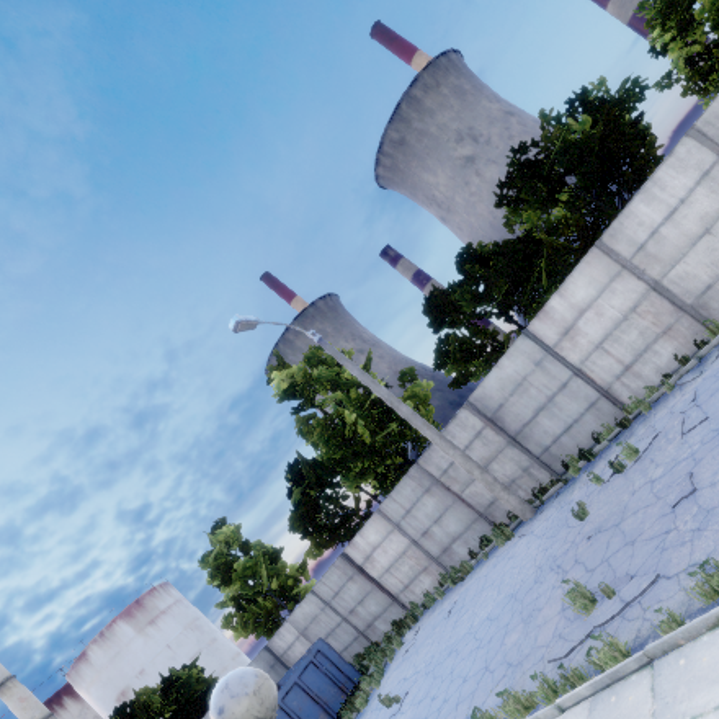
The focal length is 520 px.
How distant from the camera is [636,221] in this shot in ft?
43.1

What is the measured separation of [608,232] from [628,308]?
6.49ft

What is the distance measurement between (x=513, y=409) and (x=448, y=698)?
847 centimetres

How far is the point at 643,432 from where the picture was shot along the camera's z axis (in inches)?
474

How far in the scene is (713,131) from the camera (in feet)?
39.2

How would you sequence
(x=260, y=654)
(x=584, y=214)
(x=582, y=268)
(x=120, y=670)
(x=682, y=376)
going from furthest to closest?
1. (x=120, y=670)
2. (x=260, y=654)
3. (x=584, y=214)
4. (x=582, y=268)
5. (x=682, y=376)

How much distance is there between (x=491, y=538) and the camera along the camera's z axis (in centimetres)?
1706

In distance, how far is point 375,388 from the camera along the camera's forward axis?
1631cm

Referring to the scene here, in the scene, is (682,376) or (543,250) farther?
(543,250)

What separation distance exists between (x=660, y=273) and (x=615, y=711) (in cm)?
1090

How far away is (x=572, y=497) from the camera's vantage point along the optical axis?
1294 cm

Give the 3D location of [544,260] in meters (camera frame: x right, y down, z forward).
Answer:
(6.04, -3.07, 17.23)

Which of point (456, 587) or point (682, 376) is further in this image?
point (456, 587)

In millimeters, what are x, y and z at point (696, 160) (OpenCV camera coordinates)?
(7741, -4429, 12329)

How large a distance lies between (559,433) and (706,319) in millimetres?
4782

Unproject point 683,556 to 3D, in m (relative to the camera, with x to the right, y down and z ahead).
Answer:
(4.35, 2.65, 6.56)

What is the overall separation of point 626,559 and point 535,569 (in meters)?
3.75

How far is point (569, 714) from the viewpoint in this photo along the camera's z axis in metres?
6.00

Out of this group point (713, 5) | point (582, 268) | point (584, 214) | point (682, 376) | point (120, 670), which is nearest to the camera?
point (682, 376)

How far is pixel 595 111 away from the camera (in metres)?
17.3

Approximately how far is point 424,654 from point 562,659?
25.8 ft

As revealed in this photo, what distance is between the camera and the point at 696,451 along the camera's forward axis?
8685 mm

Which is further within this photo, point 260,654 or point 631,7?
point 631,7
